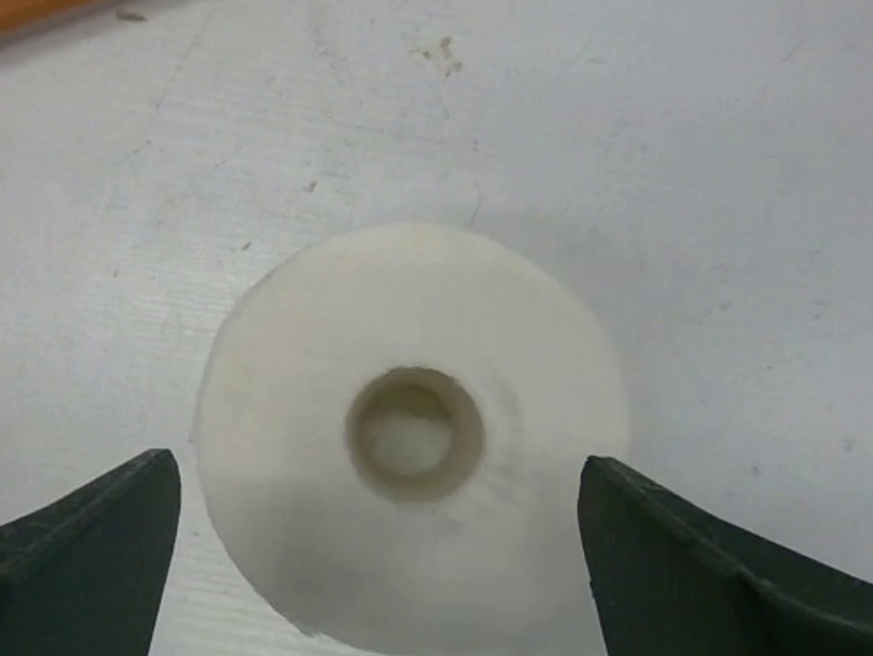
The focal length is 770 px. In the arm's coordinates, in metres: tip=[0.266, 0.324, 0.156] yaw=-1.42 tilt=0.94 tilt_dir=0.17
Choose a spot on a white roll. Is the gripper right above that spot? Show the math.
White roll: pixel (411, 389)
Going straight down, the gripper lands at: (383, 459)
Error right in the picture: about 0.008 m
Error up in the picture: about 0.017 m
Picture right, in the arm's axes = (cos(yaw), sin(yaw)) = (cos(-1.42), sin(-1.42)) = (0.150, -0.989)
Picture up, in the arm's axes = (-sin(yaw), cos(yaw)) = (0.989, 0.150)
Move = error right * picture right + error up * picture up = 0.008 * (0.150, -0.989) + 0.017 * (0.989, 0.150) = (0.018, -0.005) m
Goal = tip + move = (0.266, 0.324) + (0.018, -0.005) = (0.284, 0.319) m
Distance to move = sqrt(0.018^2 + (-0.005)^2) = 0.019 m
Lined up (within 0.02 m)? 0.019 < 0.02, so yes
